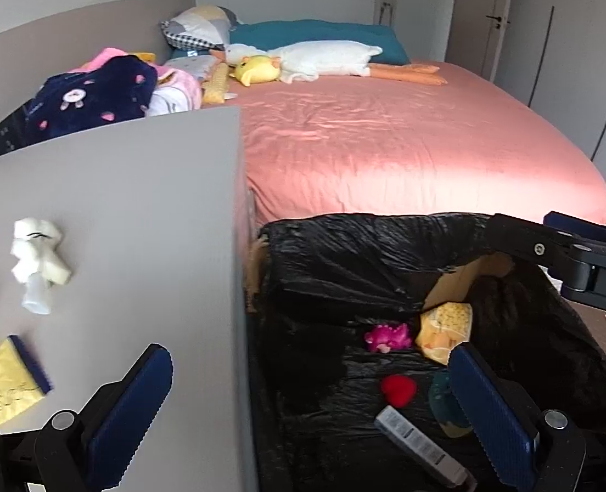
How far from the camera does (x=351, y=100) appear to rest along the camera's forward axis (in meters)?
1.245

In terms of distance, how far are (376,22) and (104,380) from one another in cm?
331.7

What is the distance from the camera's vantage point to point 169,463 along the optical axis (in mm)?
126

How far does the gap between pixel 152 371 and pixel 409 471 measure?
0.392m

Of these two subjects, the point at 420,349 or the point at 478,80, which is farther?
the point at 478,80

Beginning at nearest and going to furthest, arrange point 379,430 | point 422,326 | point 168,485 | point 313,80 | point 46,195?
point 168,485, point 46,195, point 379,430, point 422,326, point 313,80

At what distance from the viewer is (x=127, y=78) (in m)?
0.509

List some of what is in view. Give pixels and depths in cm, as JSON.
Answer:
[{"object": "bin", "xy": [366, 252], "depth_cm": 40.2}]

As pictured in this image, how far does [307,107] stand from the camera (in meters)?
1.170

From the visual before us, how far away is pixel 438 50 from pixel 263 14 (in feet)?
7.441

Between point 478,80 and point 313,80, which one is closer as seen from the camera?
point 313,80

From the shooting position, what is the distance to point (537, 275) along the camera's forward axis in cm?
31.9

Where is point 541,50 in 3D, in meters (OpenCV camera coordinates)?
(1.715, -1.459, 1.702)

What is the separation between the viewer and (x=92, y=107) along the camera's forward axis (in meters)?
0.485

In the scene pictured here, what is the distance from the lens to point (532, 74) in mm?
1871

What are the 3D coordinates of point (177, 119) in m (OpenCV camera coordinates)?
(-0.164, -0.166, 0.401)

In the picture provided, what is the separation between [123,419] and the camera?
0.072 m

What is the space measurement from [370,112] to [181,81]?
66.6 centimetres
